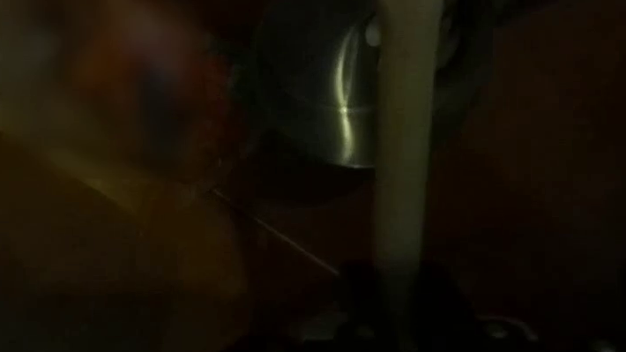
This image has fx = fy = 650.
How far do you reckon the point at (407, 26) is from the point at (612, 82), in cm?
18.4
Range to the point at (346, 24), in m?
0.226
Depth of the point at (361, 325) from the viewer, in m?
0.129
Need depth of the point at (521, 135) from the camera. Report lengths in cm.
29.6
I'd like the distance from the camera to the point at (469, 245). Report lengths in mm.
342
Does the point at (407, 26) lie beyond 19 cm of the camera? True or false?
False
